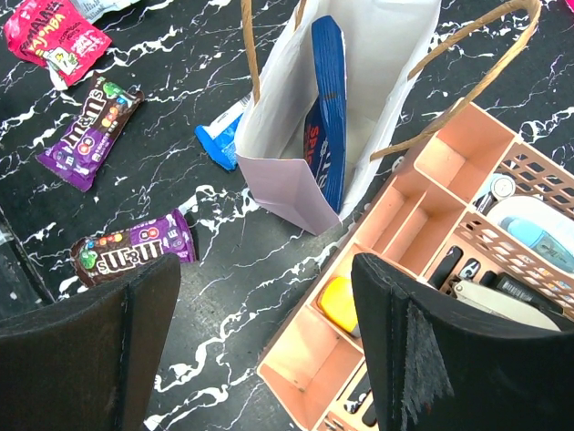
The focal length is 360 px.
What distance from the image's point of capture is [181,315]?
1.285 feet

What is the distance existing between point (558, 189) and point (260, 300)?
0.324 m

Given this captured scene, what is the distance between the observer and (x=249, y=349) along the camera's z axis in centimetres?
39.0

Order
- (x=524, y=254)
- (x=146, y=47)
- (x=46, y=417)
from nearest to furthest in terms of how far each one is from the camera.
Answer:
(x=46, y=417)
(x=524, y=254)
(x=146, y=47)

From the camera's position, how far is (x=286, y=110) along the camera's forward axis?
0.310 meters

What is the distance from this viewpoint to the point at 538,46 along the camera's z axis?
1.415ft

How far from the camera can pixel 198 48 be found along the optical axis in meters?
0.422

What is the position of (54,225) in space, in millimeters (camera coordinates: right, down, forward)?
(-262, 11, 399)

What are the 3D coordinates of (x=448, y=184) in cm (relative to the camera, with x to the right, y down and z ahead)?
(18.5, -3.5, 40.9)

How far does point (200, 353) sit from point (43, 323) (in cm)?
34.6

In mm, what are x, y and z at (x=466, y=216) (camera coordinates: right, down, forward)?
(171, 1, 339)

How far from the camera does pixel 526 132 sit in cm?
42.0

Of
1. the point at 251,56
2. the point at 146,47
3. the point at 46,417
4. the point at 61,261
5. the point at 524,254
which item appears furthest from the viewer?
the point at 146,47

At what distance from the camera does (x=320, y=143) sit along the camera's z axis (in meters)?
0.309

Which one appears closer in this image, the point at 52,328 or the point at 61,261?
the point at 52,328

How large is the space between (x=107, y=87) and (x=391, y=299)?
0.409 m

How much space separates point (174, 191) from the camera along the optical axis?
1.329ft

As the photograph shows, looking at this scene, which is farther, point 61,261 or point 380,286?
point 61,261

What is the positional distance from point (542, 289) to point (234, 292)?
0.328 meters

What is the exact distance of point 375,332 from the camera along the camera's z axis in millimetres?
115

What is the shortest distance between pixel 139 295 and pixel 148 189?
327mm

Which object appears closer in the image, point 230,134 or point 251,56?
point 251,56

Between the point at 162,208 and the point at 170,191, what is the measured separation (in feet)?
0.068
